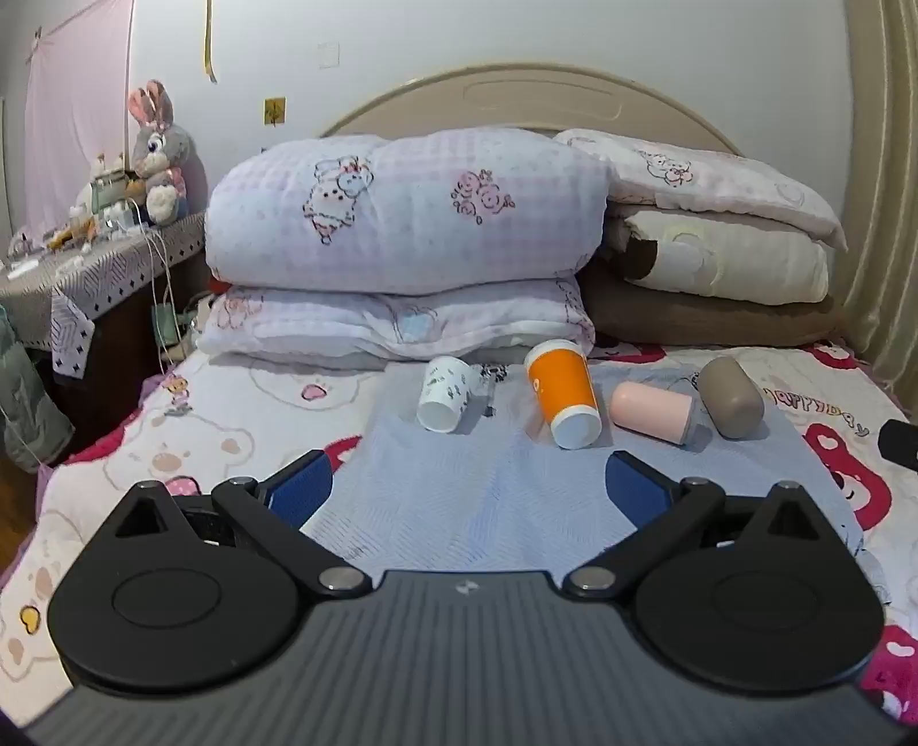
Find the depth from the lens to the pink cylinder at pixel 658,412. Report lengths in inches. 19.0 in
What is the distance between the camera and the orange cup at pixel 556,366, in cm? 53.8 cm
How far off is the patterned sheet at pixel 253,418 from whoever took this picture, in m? 0.559 m
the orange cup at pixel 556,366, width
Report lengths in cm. 6.8 cm
